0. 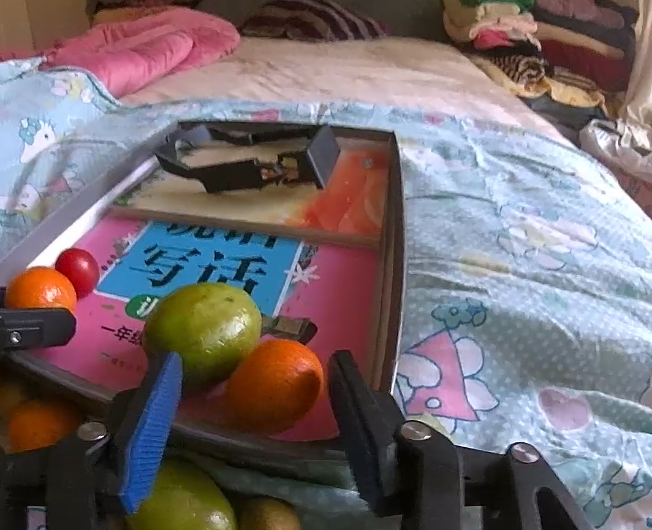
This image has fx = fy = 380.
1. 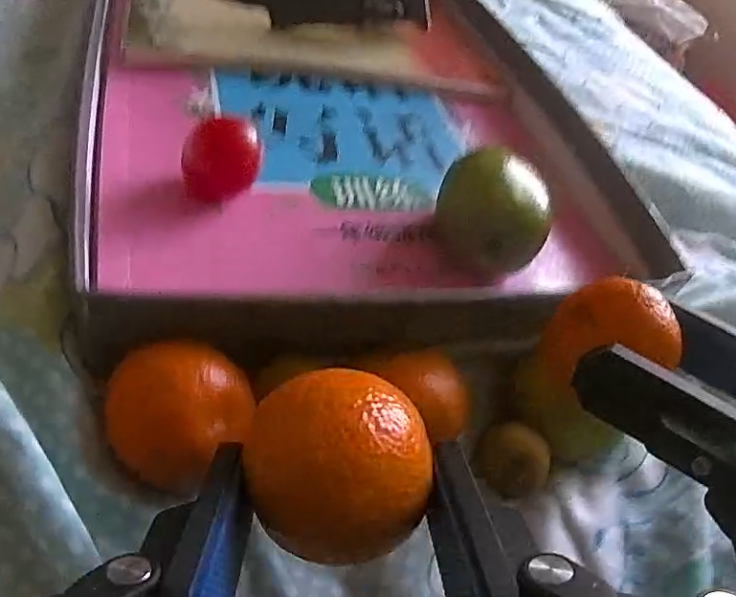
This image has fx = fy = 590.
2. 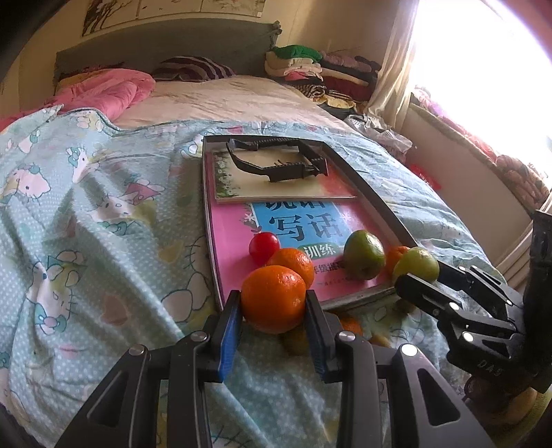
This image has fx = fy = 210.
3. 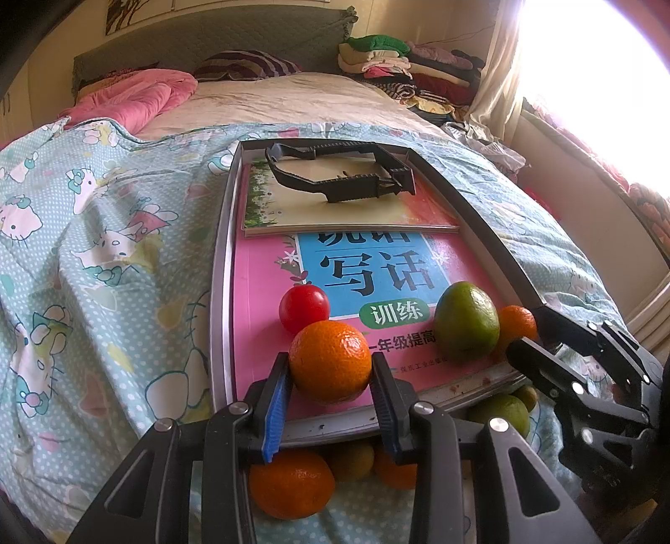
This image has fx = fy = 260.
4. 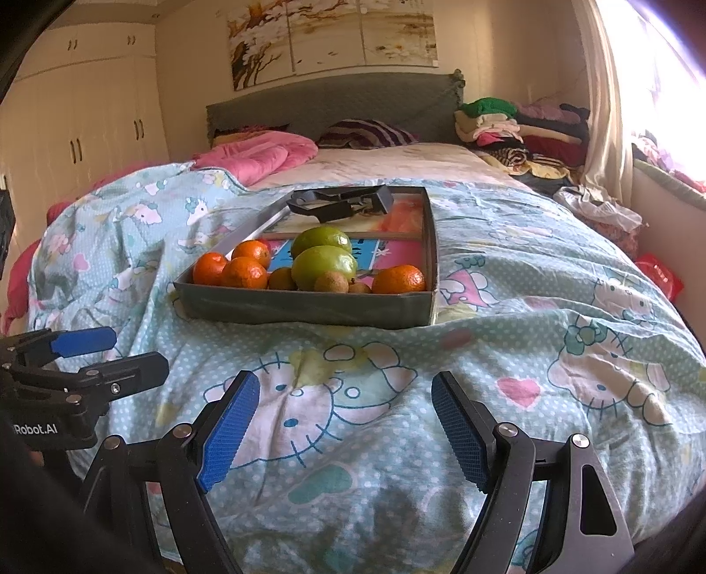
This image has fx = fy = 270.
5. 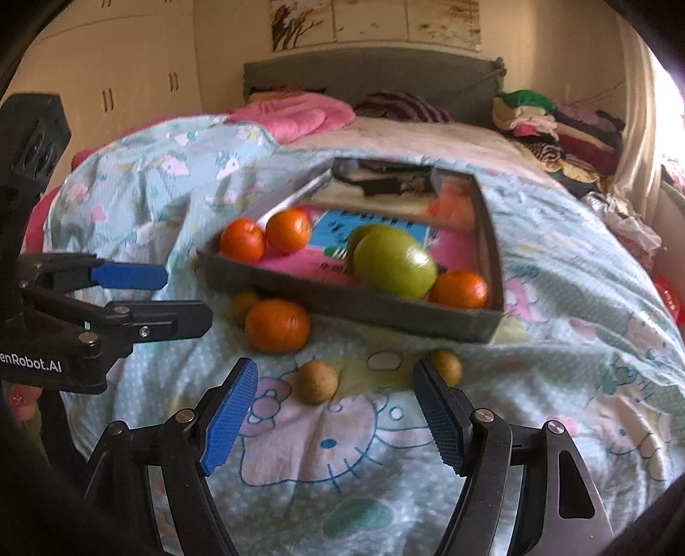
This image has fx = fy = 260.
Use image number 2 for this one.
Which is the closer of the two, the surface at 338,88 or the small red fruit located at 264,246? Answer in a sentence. The small red fruit located at 264,246 is in front.
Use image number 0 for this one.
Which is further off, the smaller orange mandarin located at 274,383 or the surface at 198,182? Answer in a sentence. That would be the surface at 198,182.
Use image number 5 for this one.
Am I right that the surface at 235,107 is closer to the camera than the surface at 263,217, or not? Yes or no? no
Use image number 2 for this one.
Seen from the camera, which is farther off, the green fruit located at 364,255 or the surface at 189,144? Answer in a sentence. It's the surface at 189,144.
